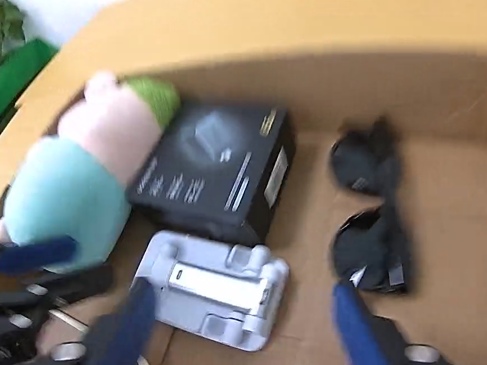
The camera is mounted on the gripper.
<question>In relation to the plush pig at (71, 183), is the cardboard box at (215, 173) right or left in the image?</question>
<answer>Right.</answer>
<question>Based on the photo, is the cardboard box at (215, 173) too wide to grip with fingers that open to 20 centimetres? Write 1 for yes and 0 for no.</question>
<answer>0</answer>
